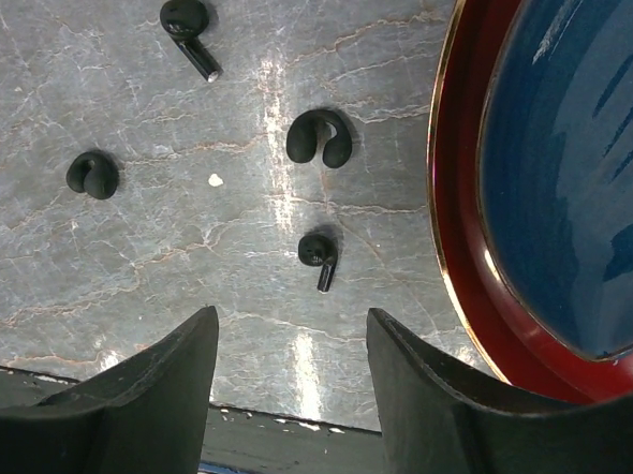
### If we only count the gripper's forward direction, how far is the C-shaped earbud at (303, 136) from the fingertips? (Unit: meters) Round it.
About 0.06 metres, forward only.

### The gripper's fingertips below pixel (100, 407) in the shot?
Nope.

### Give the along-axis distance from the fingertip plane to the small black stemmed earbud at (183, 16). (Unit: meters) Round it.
Still 0.10 metres.

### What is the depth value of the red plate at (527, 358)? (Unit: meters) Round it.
Its depth is about 0.18 metres.

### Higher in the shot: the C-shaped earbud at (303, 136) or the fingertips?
In the shot, the C-shaped earbud at (303, 136) appears higher than the fingertips.

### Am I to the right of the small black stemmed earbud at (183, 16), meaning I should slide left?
yep

